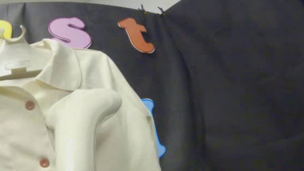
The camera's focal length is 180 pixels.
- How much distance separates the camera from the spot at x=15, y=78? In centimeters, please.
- about 23 centimeters
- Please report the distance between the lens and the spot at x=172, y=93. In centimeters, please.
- about 87 centimeters
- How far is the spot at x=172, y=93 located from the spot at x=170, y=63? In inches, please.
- about 8 inches
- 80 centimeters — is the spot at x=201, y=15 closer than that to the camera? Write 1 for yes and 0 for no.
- 0
